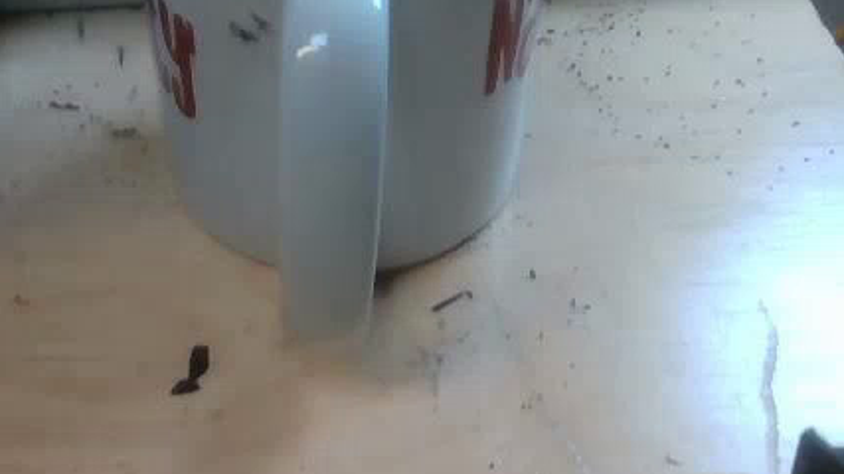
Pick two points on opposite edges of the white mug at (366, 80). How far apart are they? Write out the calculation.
True span ≈ 7.5 cm
Opposite edges: (161, 80), (524, 80)
Span in pixels = 524 - 161 = 363 px
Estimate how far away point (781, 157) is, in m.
0.283
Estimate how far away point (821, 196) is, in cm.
27.3
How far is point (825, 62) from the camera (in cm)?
30.8
